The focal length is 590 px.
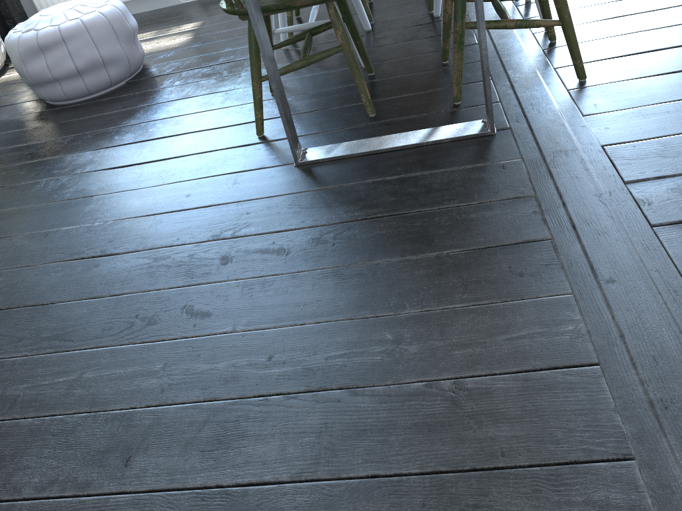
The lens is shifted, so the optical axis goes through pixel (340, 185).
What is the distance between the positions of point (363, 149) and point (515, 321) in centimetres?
80

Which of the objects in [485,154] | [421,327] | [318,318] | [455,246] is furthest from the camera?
[485,154]

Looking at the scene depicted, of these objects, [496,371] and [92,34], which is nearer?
[496,371]

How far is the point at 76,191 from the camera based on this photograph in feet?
6.64

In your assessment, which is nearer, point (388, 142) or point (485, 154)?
point (485, 154)

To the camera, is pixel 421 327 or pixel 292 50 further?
pixel 292 50

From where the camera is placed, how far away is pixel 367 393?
108cm

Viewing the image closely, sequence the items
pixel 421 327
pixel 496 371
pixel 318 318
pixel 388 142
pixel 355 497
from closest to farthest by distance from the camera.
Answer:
pixel 355 497 < pixel 496 371 < pixel 421 327 < pixel 318 318 < pixel 388 142

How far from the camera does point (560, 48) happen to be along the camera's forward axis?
2113 mm

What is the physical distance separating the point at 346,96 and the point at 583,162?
94cm

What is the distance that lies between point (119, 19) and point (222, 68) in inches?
22.0

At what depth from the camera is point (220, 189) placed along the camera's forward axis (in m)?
1.82

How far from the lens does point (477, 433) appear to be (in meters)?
0.97

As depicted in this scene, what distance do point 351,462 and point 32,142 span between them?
2122 millimetres

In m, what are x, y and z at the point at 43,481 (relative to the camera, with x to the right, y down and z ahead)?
(-0.55, 0.54, 1.08)

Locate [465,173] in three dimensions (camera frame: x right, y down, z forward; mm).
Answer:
(340, -34, 1597)

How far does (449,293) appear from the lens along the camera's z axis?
1.24 m

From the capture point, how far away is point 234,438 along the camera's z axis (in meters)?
1.06

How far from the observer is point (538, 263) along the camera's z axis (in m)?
1.26

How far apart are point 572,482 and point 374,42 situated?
6.65 ft

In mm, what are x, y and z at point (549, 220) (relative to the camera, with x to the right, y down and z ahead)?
(484, 81, 1358)

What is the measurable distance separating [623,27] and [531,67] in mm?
424

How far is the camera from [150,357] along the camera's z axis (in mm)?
1279
